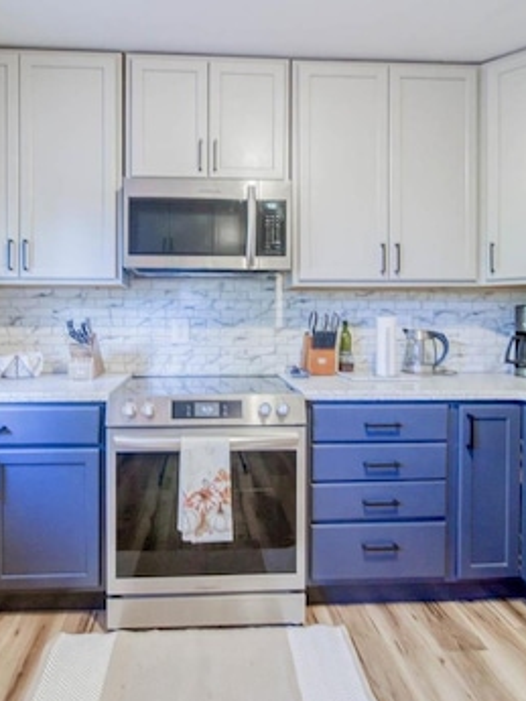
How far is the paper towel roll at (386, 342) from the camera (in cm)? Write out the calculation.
Edge pixels: (386, 315), (386, 377)
True span ≈ 31.3 cm
Span in pixels = 377 − 315 = 62 px
Focal length ≈ 460 px
Depth = focal length × true span ÷ span in pixels = 460 × 31.3 ÷ 62 = 232.2 cm
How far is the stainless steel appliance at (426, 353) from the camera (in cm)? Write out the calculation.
Edge pixels: (403, 350), (449, 350)
True span ≈ 24.7 cm
Span in pixels = 449 − 403 = 46 px
Depth = focal length × true span ÷ span in pixels = 460 × 24.7 ÷ 46 = 247.0 cm
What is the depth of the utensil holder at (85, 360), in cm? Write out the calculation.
Edge pixels: (92, 335), (92, 379)
True span ≈ 20.8 cm
Span in pixels = 379 − 335 = 44 px
Depth = focal length × true span ÷ span in pixels = 460 × 20.8 ÷ 44 = 217.5 cm
